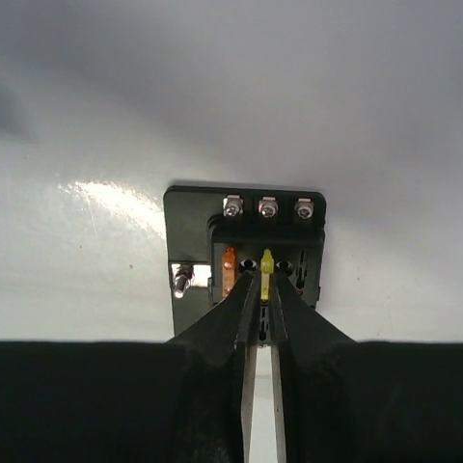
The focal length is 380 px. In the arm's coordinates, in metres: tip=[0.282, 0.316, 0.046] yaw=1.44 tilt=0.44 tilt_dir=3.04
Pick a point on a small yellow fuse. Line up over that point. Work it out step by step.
Small yellow fuse: at (266, 263)
Where the gripper would land: (257, 267)
Offset right in the image: about 0.003 m
Offset up in the image: about 0.002 m
Image right, in the arm's axes = (cos(yaw), sin(yaw)) = (cos(1.44), sin(1.44)) = (0.130, 0.991)
Image up, in the arm's axes = (-sin(yaw), cos(yaw)) = (-0.991, 0.130)
Move = offset right * image right + offset up * image up = 0.003 * (0.130, 0.991) + 0.002 * (-0.991, 0.130) = (-0.002, 0.003) m
Target = tip + move = (0.282, 0.316) + (-0.002, 0.003) = (0.280, 0.319) m
Length of the move = sqrt((-0.002)^2 + 0.003^2) = 0.004 m
Lined up to begin with (within 0.02 m)? 0.004 < 0.02, so yes
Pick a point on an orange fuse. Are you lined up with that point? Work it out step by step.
Orange fuse: at (228, 271)
Where the gripper would land: (257, 267)
Offset right in the image: about -0.014 m
Offset up in the image: about -0.003 m
Image right, in the arm's axes = (cos(yaw), sin(yaw)) = (cos(1.44), sin(1.44)) = (0.130, 0.991)
Image up, in the arm's axes = (-sin(yaw), cos(yaw)) = (-0.991, 0.130)
Move = offset right * image right + offset up * image up = -0.014 * (0.130, 0.991) + (-0.003) * (-0.991, 0.130) = (0.001, -0.014) m
Target = tip + move = (0.282, 0.316) + (0.001, -0.014) = (0.283, 0.302) m
Length of the move = sqrt(0.001^2 + (-0.014)^2) = 0.014 m
Lined up (within 0.02 m)? 0.014 < 0.02, so yes
